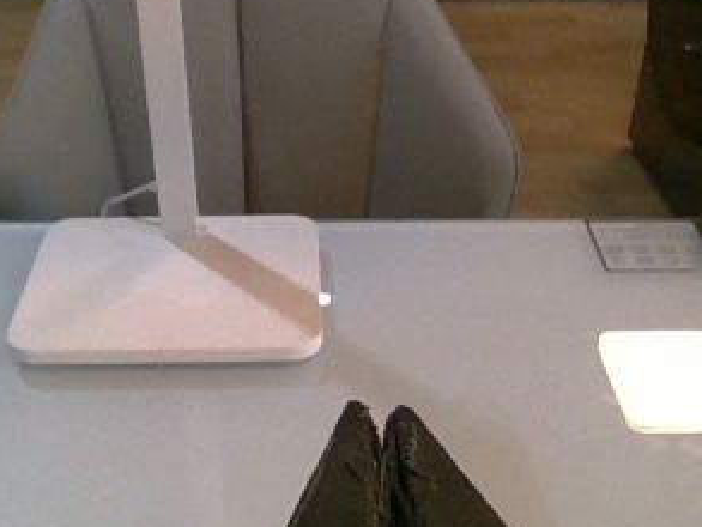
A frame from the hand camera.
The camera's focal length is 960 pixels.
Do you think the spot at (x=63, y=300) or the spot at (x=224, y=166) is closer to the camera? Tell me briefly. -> the spot at (x=63, y=300)
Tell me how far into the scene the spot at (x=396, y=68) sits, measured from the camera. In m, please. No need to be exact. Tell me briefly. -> It's 0.93 m away.
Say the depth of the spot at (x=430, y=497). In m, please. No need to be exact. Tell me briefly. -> I'd estimate 0.08 m.
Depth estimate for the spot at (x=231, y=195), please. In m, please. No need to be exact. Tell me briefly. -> Depth: 1.02 m.
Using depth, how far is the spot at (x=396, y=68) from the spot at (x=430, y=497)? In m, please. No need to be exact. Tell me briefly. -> Somewhere around 0.88 m.
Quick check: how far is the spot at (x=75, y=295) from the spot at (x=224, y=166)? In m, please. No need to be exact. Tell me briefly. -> ~0.34 m
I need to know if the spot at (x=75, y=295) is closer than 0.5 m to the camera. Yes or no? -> No.
